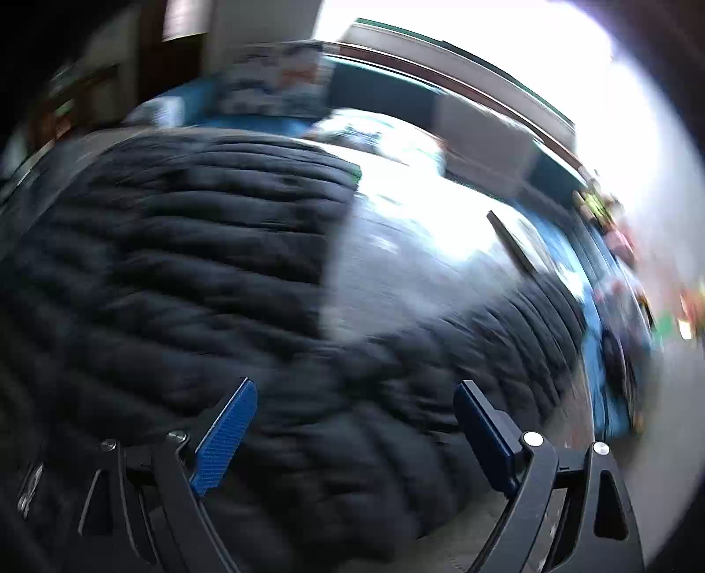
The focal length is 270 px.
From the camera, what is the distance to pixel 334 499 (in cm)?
11.7

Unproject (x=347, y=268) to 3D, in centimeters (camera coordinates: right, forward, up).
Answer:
(-0.5, 25.1, 3.3)

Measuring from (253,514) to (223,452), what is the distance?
7.1 cm

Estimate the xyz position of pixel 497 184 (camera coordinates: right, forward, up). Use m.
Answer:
(0.745, 1.151, 0.612)

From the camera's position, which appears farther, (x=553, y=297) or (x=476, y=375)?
(x=553, y=297)

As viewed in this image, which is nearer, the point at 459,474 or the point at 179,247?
the point at 459,474

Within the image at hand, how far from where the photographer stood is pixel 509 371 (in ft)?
0.656

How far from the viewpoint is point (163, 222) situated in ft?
0.657

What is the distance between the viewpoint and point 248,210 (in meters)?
0.227

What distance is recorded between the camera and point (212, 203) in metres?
0.223

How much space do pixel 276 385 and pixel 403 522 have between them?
0.115 m

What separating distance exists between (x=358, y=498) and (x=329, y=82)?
1.529 m

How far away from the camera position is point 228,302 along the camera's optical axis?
7.07 inches

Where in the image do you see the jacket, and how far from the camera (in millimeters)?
[176, 265], 181 millimeters

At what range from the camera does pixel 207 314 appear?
0.555 feet

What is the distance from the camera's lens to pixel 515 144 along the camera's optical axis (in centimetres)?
100.3

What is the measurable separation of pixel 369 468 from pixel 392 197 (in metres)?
0.320

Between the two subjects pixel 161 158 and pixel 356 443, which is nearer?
pixel 356 443
